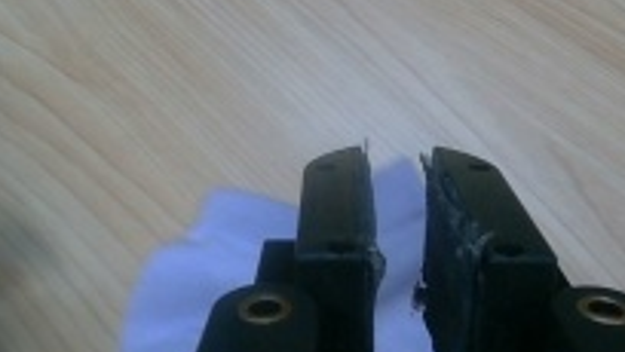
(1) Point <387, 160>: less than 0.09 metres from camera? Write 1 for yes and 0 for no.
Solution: 0
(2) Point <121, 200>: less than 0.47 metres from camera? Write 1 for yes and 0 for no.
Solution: 1
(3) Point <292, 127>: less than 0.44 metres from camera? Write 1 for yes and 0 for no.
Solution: 1
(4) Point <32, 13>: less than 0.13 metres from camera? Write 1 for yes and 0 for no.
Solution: 0
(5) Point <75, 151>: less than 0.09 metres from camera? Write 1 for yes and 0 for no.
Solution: 0
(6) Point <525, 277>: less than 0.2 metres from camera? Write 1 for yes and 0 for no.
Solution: 1
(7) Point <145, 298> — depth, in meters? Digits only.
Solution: 0.194
